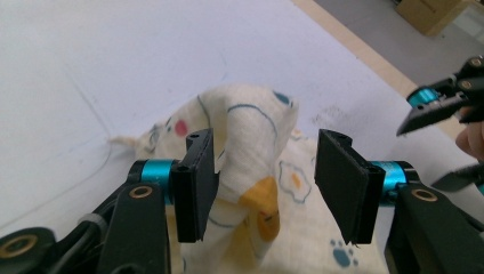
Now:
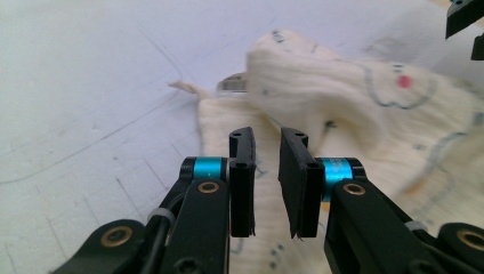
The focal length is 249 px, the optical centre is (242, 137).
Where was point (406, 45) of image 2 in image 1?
[350, 116]
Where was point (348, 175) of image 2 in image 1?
on the gripper
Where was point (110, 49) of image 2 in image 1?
[20, 97]
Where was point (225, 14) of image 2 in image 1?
[174, 63]
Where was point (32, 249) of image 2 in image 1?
out of view
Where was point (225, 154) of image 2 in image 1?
hidden
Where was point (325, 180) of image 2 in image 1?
on the gripper
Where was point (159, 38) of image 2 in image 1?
[90, 87]
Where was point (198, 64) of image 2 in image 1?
[134, 127]
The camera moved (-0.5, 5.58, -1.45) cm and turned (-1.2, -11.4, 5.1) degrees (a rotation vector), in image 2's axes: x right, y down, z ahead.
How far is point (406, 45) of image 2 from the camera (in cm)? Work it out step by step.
Match in image 1: (350, 116)
Lens distortion: small
Without the rotation = (350, 116) rotated by (1.2, 11.4, -5.1) degrees = (413, 95)
Shift in y = 95 − 45 = 50 px
Pixels from centre = 95 − 137 = -42 px
Depth = (focal length × move down − pixels from centre × move ahead) ÷ shift = (249 × 5.58 − (-42) × (-1.45)) ÷ 50 = (1389.42 − 60.9) ÷ 50 = 1328.52 ÷ 50 = 26.6 cm
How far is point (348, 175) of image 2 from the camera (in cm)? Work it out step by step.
Match in image 1: it moves with the camera, so can't triangulate
Depth ≈ 8.0 cm
